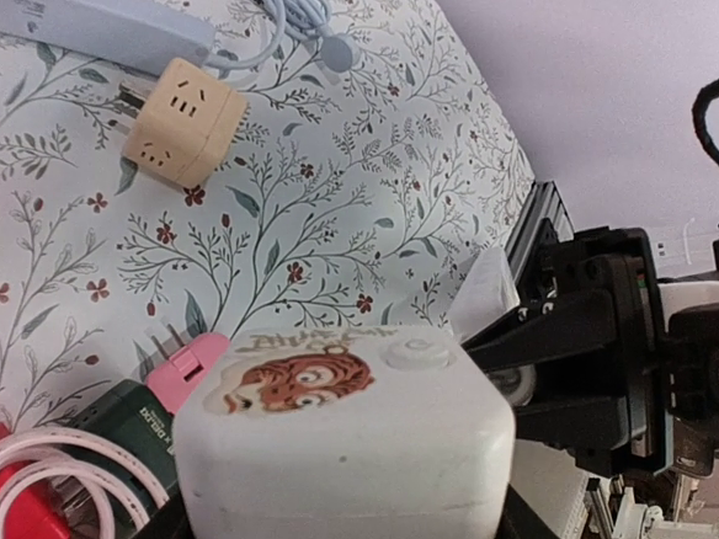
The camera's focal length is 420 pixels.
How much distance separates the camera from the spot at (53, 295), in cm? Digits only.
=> 19.8
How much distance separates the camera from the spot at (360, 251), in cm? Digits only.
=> 36.7
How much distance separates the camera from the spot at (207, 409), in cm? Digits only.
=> 6.1
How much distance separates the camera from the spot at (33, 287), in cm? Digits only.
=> 19.0
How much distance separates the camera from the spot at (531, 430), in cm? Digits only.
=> 13.2
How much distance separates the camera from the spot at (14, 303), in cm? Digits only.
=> 18.1
